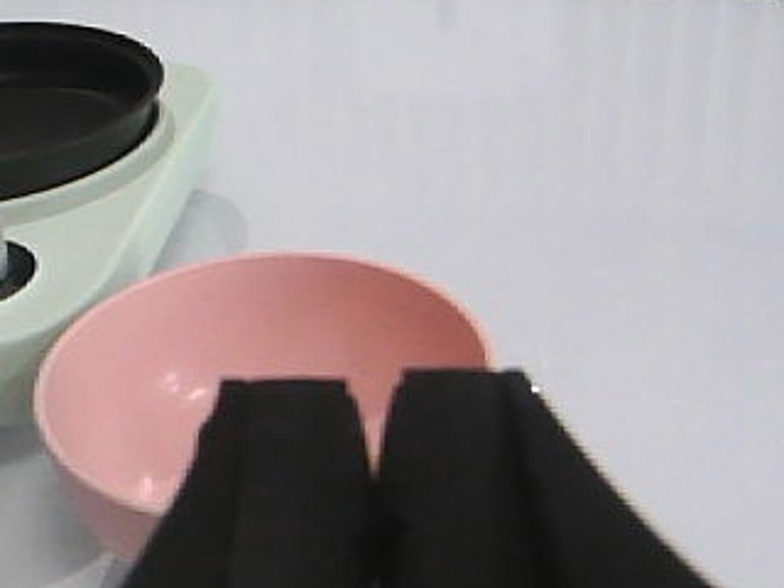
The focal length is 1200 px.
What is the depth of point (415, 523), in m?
0.09
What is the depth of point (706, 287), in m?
0.50
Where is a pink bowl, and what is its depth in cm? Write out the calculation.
Pixel: (133, 373)
Edges: (55, 454), (436, 291)
Span in the image = √((436 − 55)² + (454 − 291)²) = 414 px
Actual span ≈ 12.9 cm
Depth = focal length × actual span ÷ span in the image = 1200 × 12.9 ÷ 414 = 37.4 cm
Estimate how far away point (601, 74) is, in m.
0.72
